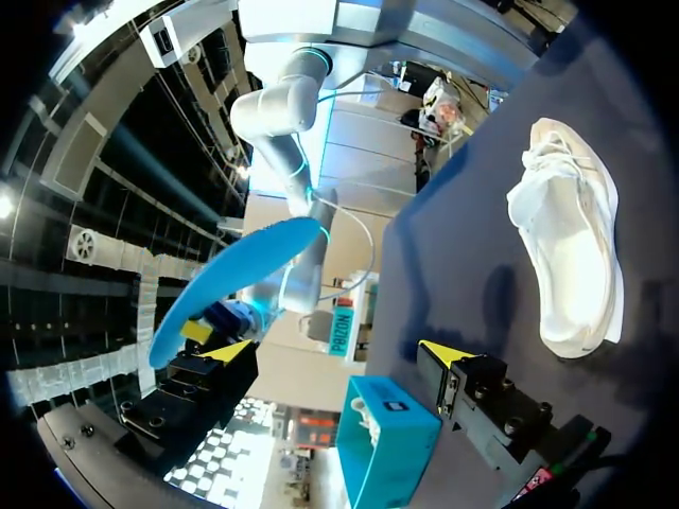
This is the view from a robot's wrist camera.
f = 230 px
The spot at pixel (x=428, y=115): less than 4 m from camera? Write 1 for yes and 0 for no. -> 1
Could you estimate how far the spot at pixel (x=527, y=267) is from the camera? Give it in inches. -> 9.6 in or so.
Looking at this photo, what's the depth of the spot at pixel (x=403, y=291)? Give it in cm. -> The spot at pixel (x=403, y=291) sits about 73.7 cm away.
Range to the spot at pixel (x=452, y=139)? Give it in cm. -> Estimated at 175.5 cm.
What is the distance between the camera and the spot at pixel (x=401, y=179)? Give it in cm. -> I'd estimate 241.8 cm.
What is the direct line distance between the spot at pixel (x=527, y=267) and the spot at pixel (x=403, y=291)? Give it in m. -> roughly 0.505 m
